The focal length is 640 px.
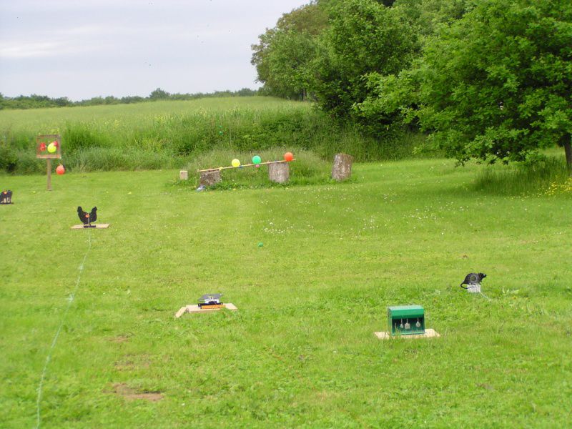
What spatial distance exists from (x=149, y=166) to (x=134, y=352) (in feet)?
76.6

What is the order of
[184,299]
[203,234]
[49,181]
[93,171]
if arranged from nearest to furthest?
[184,299] < [203,234] < [49,181] < [93,171]

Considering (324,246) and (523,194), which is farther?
(523,194)

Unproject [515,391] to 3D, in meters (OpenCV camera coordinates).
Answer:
(1.73, 1.33, 4.84)

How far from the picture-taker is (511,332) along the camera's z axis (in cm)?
620

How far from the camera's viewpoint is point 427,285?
816 cm

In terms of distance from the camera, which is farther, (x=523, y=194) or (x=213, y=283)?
(x=523, y=194)

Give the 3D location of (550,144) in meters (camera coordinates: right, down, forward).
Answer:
(6.38, -1.68, 15.51)

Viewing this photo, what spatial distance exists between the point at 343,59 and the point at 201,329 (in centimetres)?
2501

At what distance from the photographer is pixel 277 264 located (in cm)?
1007

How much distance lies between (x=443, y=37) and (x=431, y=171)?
23.5 ft

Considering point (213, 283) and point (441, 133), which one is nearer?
point (213, 283)

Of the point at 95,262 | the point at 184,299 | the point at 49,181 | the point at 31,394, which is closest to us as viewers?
the point at 31,394

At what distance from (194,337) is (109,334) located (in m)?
0.89

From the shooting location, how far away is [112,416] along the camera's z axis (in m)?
4.55

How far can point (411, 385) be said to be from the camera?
5020mm

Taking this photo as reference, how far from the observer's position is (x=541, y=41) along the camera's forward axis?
1586 centimetres

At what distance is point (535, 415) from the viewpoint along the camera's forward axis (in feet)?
14.4

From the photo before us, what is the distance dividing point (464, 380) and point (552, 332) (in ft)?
5.09

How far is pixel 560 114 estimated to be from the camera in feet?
49.3

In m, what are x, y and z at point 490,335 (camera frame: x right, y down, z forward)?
(1.95, 1.16, 6.13)

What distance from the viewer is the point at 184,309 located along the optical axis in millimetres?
7293

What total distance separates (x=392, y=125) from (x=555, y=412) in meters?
26.9
